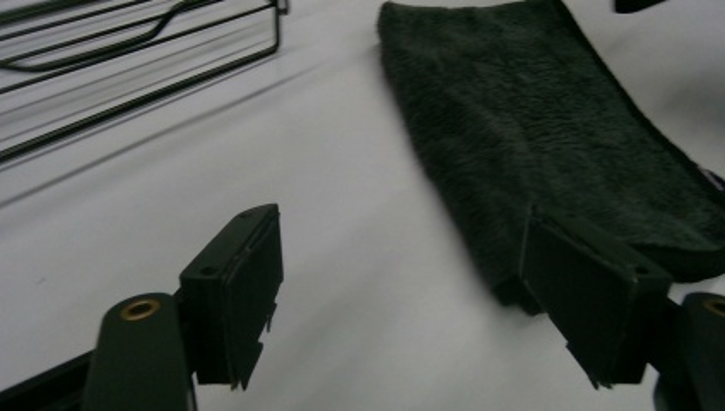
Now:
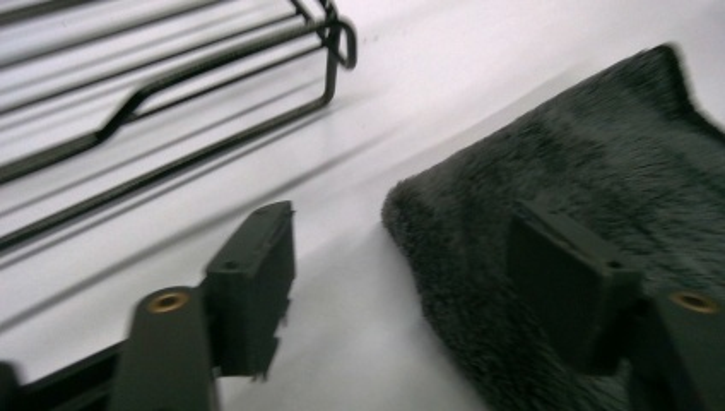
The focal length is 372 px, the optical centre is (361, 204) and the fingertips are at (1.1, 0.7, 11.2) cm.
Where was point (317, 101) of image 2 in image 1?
[269, 49]
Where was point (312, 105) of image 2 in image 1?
[265, 51]
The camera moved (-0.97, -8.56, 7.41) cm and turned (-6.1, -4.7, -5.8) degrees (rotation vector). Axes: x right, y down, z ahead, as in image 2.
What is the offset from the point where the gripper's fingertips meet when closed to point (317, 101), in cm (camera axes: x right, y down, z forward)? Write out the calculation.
In image 1: (269, 49)
Lens distortion: small
Without the rotation = (269, 49) rotated by (6.1, 4.7, 5.8) degrees = (315, -4)
Parallax in y = -4 − 101 = -105 px
Pixels from centre = -4 − 204 = -208 px
Depth = (focal length × move down − pixels from centre × move ahead) / parallax = (372 × (-8.56) − (-208) × 7.41) / (-105) = (-3184.32 − (-1541.28)) / (-105) = -1643.04 / (-105) = 15.6 cm
Right of the camera = (x − centre x) × depth / focal length = (317 − 361) × 15.6 / 372 = -1.8 cm
Down from the camera = (y − centre y) × depth / focal length = (101 − 204) × 15.6 / 372 = -4.3 cm
Offset = (right, down, depth) − fingertips = (-1.8, -4.3, 15.6) − (1.1, 0.7, 11.2) = (-2.9, -5.0, 4.4) cm
Between the fingers? no
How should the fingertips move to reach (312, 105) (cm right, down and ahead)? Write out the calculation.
In image 1: (265, 51)
Lens distortion: small
Without the rotation = (265, 51) rotated by (6.1, 4.7, 5.8) degrees = (311, -2)
Parallax in y = -2 − 105 = -107 px
Pixels from centre = -2 − 204 = -206 px
Depth = (focal length × move down − pixels from centre × move ahead) / parallax = (372 × (-8.56) − (-206) × 7.41) / (-107) = (-3184.32 − (-1526.46)) / (-107) = -1657.86 / (-107) = 15.5 cm
Right of the camera = (x − centre x) × depth / focal length = (312 − 361) × 15.5 / 372 = -2.0 cm
Down from the camera = (y − centre y) × depth / focal length = (105 − 204) × 15.5 / 372 = -4.1 cm
Offset = (right, down, depth) − fingertips = (-2.0, -4.1, 15.5) − (1.1, 0.7, 11.2) = (-3.1, -4.8, 4.3) cm
Between the fingers? no
